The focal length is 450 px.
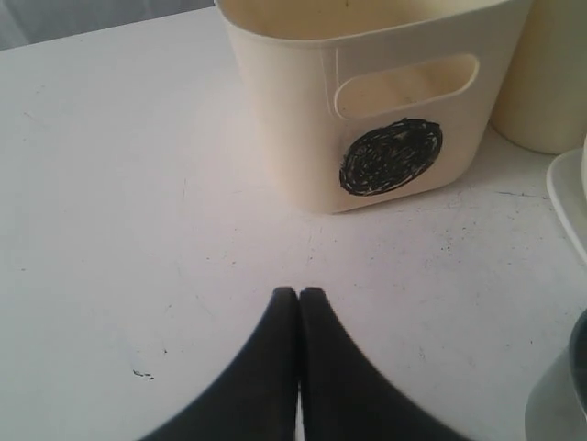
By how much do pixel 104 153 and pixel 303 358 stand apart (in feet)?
1.19

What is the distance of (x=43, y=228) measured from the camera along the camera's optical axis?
34.7 cm

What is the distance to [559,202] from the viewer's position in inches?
11.34

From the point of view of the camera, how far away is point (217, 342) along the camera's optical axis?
27.1cm

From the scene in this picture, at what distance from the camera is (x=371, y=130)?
0.26 meters

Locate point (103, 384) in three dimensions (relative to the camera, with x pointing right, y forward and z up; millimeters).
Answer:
(-108, 260, -105)

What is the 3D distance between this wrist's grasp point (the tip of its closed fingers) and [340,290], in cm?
17.1

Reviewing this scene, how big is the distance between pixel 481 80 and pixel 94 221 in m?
0.29

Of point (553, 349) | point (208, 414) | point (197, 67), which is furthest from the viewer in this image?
point (197, 67)

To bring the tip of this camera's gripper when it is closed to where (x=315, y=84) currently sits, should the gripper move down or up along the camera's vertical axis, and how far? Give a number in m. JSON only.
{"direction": "up", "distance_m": 0.090}

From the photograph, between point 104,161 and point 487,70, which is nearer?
point 487,70

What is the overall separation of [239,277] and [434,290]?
4.89 inches

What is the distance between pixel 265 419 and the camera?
6.3 centimetres

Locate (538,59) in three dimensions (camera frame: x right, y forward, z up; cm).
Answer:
(15.8, 29.4, 9.0)

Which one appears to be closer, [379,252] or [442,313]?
[442,313]

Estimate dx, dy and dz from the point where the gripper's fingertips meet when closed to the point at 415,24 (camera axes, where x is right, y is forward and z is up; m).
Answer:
(0.056, 0.094, 0.114)

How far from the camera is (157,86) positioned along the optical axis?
46.6cm

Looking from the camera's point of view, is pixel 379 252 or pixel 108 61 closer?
pixel 379 252

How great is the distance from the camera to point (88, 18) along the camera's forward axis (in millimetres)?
609

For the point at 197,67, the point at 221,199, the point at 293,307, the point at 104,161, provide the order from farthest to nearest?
the point at 197,67 > the point at 104,161 > the point at 221,199 > the point at 293,307

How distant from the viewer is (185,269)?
308 mm

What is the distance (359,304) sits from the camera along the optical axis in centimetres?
27.8

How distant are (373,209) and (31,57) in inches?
17.87

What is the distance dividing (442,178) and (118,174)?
260 millimetres

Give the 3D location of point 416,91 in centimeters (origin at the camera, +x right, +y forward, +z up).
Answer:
(10.7, 39.2, 9.4)

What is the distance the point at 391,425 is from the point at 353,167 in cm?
22.9

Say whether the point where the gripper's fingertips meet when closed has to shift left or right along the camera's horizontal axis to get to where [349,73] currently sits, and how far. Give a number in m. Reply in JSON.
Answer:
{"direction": "right", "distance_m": 0.027}
